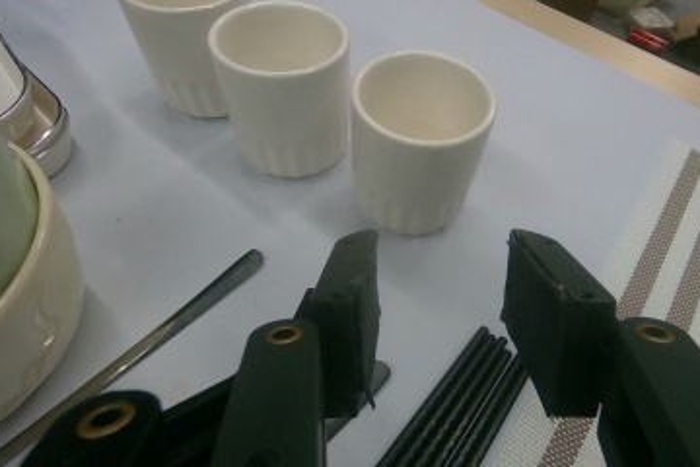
The side of the image the bowl @ (35,308) must move toward to reach the cup is the right.
For the cup versus the bowl @ (35,308) in the camera frame, the vertical direction is up.
the depth move for the bowl @ (35,308) to reach the cup, relative to the camera, is farther
